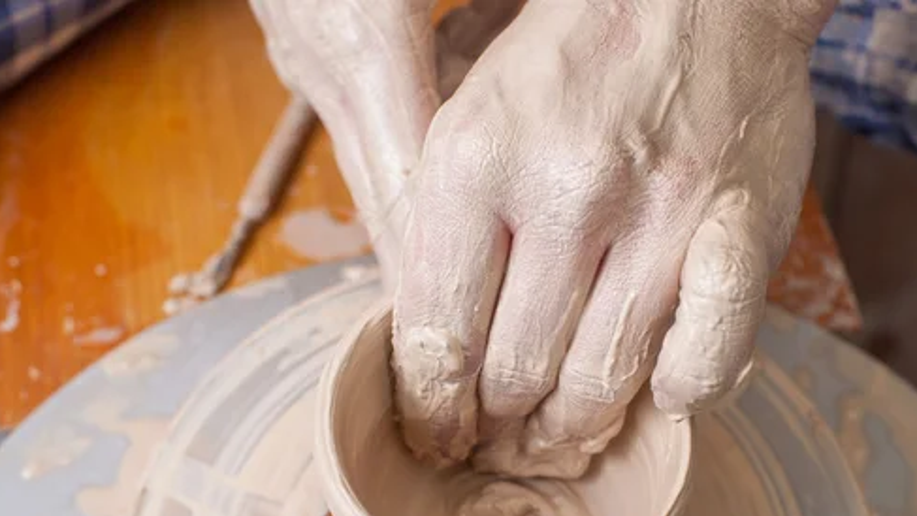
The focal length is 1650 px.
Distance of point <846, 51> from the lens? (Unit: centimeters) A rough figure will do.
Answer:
58 centimeters
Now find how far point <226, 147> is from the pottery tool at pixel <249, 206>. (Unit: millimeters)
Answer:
36 millimeters
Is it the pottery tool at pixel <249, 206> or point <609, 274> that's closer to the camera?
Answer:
point <609, 274>
